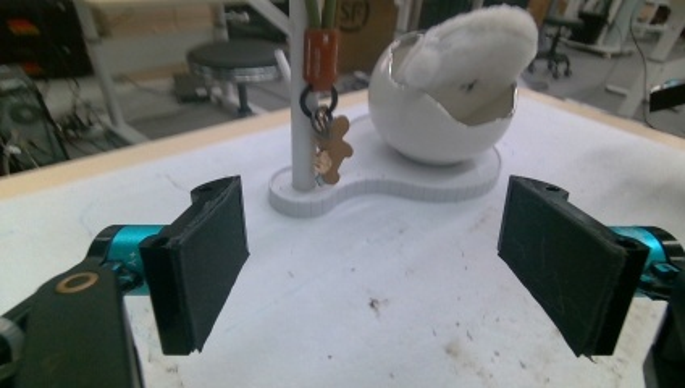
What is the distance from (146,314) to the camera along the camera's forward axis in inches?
7.76

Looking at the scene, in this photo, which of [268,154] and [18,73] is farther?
[18,73]

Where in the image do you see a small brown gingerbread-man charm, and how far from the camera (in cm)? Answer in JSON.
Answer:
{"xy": [331, 149], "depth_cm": 26.8}

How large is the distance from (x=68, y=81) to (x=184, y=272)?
256.6 cm

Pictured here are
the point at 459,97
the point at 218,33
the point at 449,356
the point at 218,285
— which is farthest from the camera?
the point at 218,33

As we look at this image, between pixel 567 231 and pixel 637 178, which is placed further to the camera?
pixel 637 178

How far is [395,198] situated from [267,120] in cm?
20.9

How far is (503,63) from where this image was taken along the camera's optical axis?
0.931ft

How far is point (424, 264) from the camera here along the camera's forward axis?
0.25 m

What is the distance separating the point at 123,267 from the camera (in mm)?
75

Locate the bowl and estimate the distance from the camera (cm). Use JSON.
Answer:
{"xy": [437, 110], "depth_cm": 27.5}

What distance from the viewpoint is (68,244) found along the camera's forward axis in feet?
0.77

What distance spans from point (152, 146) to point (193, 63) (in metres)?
0.74

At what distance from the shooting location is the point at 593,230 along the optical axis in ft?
0.23

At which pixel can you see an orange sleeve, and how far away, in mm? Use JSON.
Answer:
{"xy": [320, 54], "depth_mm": 222}

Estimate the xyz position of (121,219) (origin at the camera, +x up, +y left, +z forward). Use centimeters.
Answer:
(-2.0, 16.4, 26.0)

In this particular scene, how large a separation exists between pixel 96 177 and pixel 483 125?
1.087ft

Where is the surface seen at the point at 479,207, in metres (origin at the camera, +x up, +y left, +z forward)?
(-0.013, -0.122, 0.310)

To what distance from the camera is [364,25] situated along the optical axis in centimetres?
244.8

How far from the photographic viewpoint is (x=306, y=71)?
0.23m
